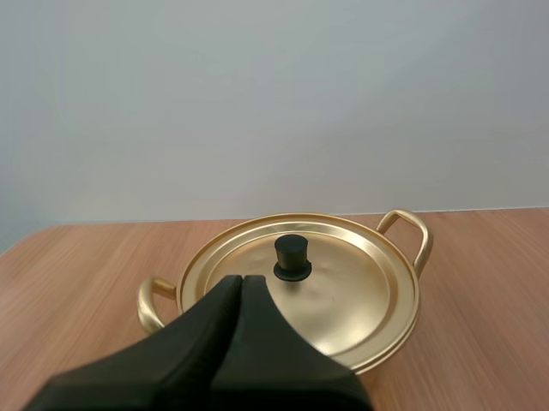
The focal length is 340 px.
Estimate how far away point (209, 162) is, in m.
0.408
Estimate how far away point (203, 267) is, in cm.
24.7
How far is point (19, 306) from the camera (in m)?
0.325
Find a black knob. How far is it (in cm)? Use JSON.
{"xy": [292, 267], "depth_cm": 22.9}
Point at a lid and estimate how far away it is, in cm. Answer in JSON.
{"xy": [341, 282], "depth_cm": 22.7}
